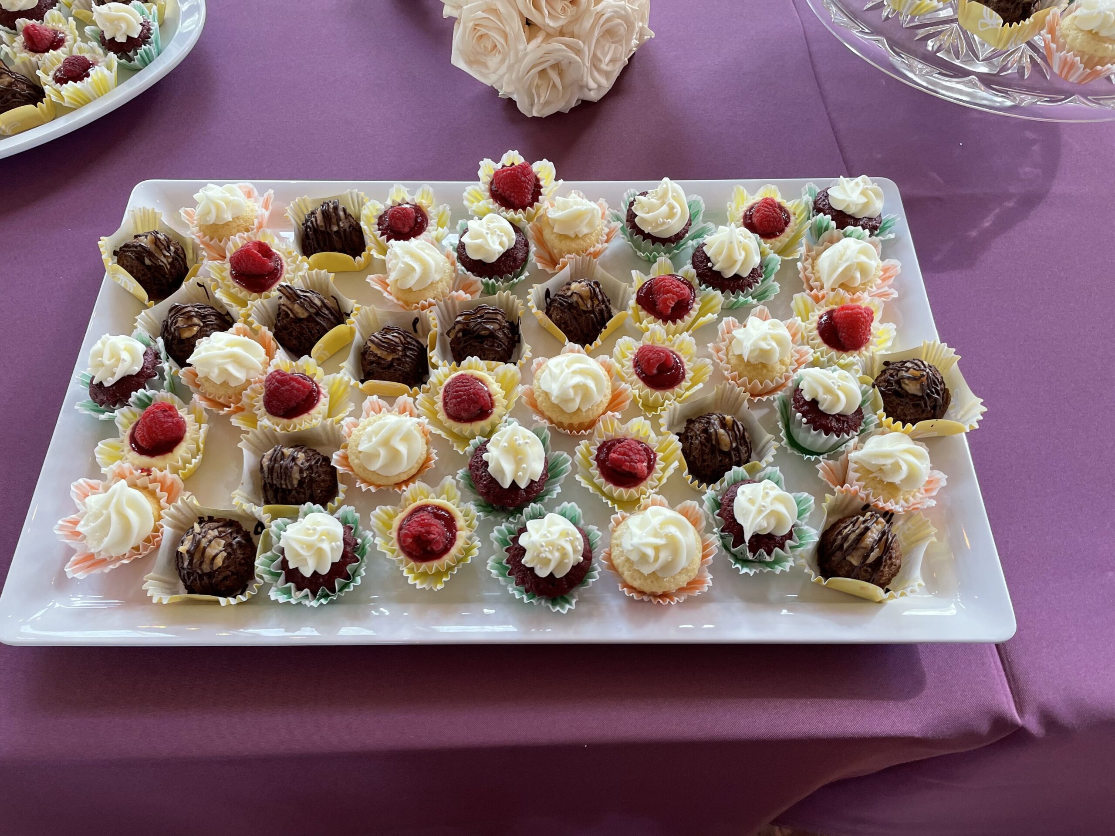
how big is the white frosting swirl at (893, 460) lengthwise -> It's 3.8 centimeters long.
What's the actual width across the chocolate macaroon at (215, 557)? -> That'd be about 3.8 centimeters.
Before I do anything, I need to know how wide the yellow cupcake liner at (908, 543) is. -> Maybe 5.1 centimeters.
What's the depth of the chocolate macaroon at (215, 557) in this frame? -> Roughly 46.8 centimeters from the viewpoint.
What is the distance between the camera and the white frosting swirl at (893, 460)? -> Estimated at 48.6 centimeters.
